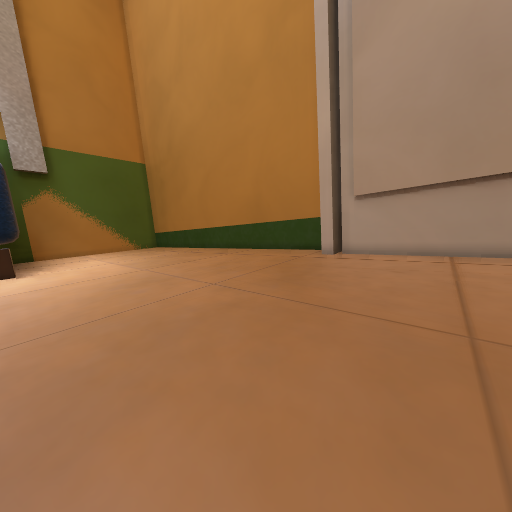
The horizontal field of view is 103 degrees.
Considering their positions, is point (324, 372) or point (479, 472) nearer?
point (479, 472)

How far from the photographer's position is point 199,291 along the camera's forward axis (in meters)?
0.37

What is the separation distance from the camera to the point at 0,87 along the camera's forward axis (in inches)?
44.79

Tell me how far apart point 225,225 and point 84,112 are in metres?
1.36

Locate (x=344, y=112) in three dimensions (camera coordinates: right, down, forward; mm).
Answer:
(265, -429, 608)

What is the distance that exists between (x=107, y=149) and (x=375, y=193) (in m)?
1.86

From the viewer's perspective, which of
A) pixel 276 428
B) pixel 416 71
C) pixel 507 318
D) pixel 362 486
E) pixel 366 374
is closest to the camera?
pixel 362 486

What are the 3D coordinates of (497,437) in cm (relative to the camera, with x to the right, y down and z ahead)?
(11.3, 8.5, 9.5)

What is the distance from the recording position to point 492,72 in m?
0.41

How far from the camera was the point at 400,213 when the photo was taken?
555 mm

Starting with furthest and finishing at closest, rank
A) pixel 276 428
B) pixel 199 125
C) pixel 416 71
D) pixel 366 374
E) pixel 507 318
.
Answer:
pixel 199 125 → pixel 416 71 → pixel 507 318 → pixel 366 374 → pixel 276 428

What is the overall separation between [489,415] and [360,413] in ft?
0.21

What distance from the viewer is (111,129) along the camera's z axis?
5.112 feet

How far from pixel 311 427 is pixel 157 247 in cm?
194.5

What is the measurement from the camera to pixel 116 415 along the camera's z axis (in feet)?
0.40

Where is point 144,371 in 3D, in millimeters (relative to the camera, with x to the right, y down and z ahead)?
(-88, 91, 161)

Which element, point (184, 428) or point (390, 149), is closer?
point (184, 428)

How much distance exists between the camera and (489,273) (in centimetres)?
34.5

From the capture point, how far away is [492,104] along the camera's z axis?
0.42 metres

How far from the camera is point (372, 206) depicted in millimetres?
597

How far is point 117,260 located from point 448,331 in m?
1.17

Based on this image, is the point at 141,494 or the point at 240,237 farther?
the point at 240,237

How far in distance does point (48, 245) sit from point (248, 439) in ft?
6.00
